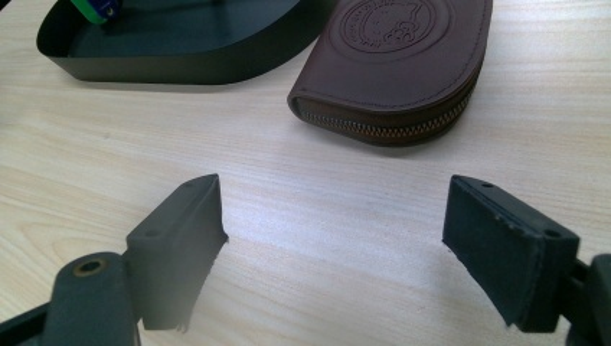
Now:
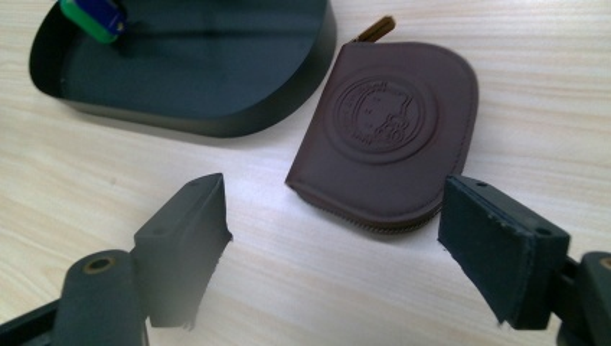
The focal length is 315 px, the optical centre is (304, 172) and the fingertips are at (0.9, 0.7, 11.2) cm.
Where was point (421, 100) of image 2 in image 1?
[432, 5]
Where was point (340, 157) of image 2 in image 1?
[348, 63]
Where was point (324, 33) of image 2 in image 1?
out of view
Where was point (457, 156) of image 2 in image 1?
[475, 44]
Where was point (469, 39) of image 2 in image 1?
out of view
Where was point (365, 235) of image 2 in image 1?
[376, 152]
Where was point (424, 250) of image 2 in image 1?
[445, 160]
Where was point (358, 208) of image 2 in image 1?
[368, 104]
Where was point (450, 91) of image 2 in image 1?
out of view
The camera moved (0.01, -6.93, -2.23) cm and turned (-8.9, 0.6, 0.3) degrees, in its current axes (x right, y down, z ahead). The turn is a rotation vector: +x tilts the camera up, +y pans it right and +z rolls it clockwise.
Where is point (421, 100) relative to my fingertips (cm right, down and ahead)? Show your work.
In image 1: (432, 5)
Lens distortion: small
Without the rotation = (432, 5) rotated by (8.9, -0.6, -0.3) degrees = (440, -64)
Shift in y = -64 − 100 = -164 px
Pixels from centre = -64 − 172 = -236 px
Depth = (focal length × move down − pixels from centre × move ahead) ÷ shift = (315 × (-6.93) − (-236) × (-2.23)) ÷ (-164) = (-2182.95 − 526.28) ÷ (-164) = -2709.23 ÷ (-164) = 16.5 cm
Right of the camera = (x − centre x) × depth ÷ focal length = (421 − 304) × 16.5 ÷ 315 = 6.1 cm
Down from the camera = (y − centre y) × depth ÷ focal length = (100 − 172) × 16.5 ÷ 315 = -3.8 cm
From the fingertips = (right, down, depth) − fingertips = (6.1, -3.8, 16.5) − (0.9, 0.7, 11.2) = (5.2, -4.5, 5.3) cm
Would the fingertips close on that exact spot? no
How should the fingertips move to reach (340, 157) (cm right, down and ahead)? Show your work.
In image 1: (348, 63)
Lens distortion: small
Without the rotation = (348, 63) rotated by (8.9, -0.6, -0.3) degrees = (347, 5)
Shift in y = 5 − 157 = -152 px
Pixels from centre = 5 − 172 = -167 px
Depth = (focal length × move down − pixels from centre × move ahead) ÷ shift = (315 × (-6.93) − (-167) × (-2.23)) ÷ (-152) = (-2182.95 − 372.41) ÷ (-152) = -2555.36 ÷ (-152) = 16.8 cm
Right of the camera = (x − centre x) × depth ÷ focal length = (340 − 304) × 16.8 ÷ 315 = 1.9 cm
Down from the camera = (y − centre y) × depth ÷ focal length = (157 − 172) × 16.8 ÷ 315 = -0.8 cm
From the fingertips = (right, down, depth) − fingertips = (1.9, -0.8, 16.8) − (0.9, 0.7, 11.2) = (1.0, -1.5, 5.6) cm
Would the fingertips close on that exact spot? no
